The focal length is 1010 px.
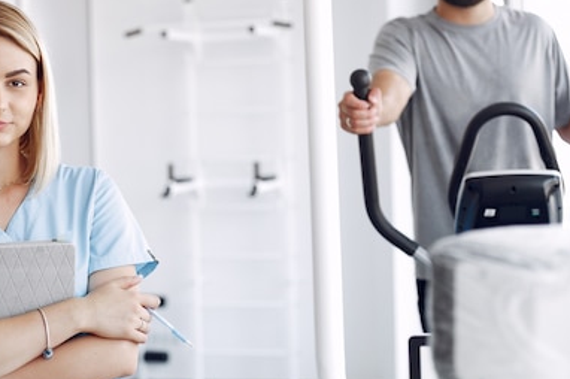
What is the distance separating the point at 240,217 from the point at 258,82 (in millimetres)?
742

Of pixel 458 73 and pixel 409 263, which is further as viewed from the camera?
pixel 409 263

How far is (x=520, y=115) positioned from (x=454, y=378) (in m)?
0.55

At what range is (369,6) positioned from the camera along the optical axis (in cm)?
534

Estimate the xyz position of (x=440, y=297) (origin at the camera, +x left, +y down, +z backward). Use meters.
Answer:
(-0.12, 0.08, -0.77)

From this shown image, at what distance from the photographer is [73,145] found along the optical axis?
5.48m

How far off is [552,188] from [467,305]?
409 millimetres

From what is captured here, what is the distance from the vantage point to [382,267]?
524 cm

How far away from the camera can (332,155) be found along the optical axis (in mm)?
1028

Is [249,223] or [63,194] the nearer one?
[63,194]

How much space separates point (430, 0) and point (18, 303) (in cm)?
401

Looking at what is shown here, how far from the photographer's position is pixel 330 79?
1.02 m

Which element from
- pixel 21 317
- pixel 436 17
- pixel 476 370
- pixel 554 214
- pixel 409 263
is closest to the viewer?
pixel 476 370

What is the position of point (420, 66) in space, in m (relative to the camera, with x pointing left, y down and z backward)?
(-0.23, -0.21, -1.76)

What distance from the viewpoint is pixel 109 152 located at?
5.77 m

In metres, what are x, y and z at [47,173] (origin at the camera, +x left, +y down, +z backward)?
(0.36, -0.02, -1.51)

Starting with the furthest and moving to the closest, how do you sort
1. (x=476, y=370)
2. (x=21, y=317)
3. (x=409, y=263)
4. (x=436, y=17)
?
(x=409, y=263) → (x=436, y=17) → (x=21, y=317) → (x=476, y=370)

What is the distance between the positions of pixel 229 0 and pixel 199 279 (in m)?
1.54

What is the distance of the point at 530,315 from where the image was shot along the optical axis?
2.34ft

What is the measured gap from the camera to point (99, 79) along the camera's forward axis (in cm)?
578

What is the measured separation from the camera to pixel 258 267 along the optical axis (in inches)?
218

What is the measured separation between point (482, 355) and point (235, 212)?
484cm

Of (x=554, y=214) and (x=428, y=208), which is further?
(x=428, y=208)
